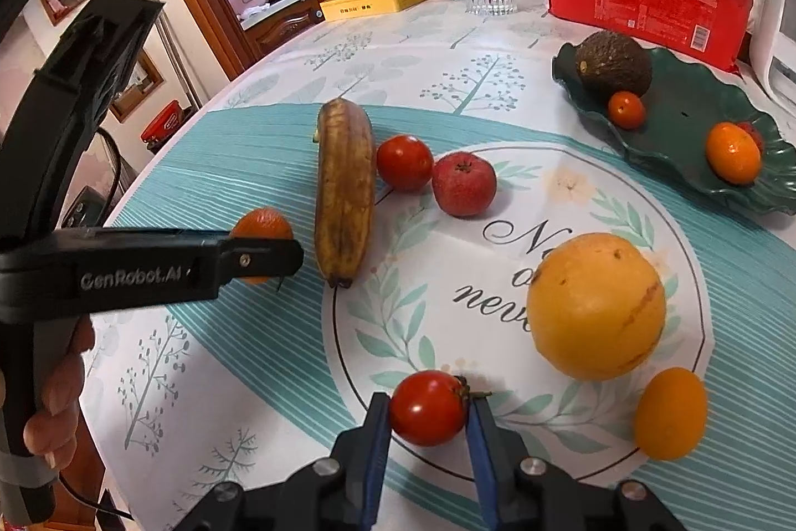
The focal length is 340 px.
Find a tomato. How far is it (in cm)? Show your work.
Pixel: (427, 414)
Endpoints: (420, 446), (436, 370)
Apparent size = sqrt((436 - 420)^2 + (446 - 370)^2) = 78 px
Physical size: about 2.7 cm
Distance from the camera = focal length * physical size / apparent size = 340 * 2.7 / 78 = 11.8 cm
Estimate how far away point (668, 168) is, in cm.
14.8
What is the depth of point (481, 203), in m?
0.162
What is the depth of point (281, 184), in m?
0.221
